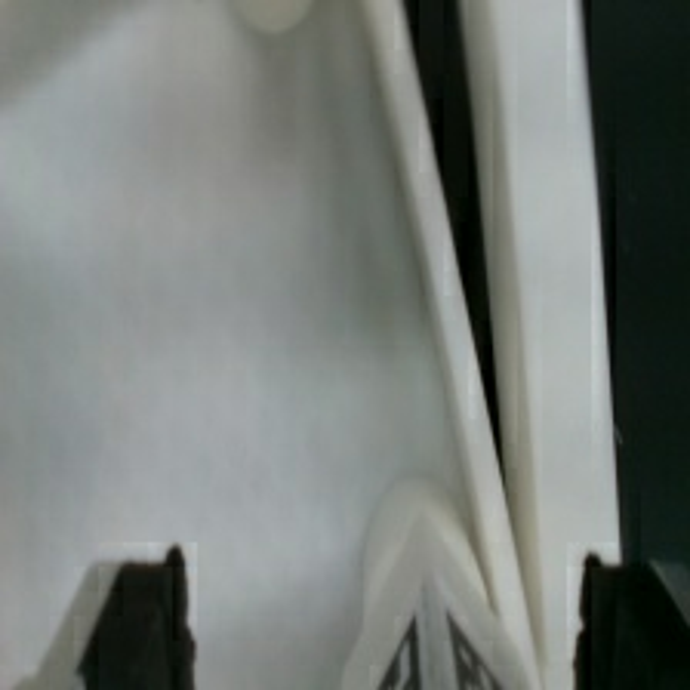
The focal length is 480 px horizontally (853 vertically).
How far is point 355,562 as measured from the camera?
0.488 feet

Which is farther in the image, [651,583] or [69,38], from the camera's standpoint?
[69,38]

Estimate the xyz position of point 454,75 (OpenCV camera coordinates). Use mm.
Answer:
(29, -42, 138)

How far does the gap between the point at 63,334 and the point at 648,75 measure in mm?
174

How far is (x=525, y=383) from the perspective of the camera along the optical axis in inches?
4.68

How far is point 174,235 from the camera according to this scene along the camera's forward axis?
14.2 cm

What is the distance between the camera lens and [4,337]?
0.475 feet

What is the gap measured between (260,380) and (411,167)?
0.06m

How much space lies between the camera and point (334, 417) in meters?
0.15

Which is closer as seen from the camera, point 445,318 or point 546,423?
point 546,423

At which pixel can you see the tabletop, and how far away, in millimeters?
(186, 309), 144 millimeters

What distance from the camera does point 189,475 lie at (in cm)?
14.7

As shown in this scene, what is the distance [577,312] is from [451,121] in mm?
46

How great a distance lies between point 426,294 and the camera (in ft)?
0.47

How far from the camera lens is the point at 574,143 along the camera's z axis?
4.50 inches

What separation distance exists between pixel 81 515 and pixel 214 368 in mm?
49

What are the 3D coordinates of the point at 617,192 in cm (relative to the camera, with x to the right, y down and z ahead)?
(7.7, -2.4, 14.1)
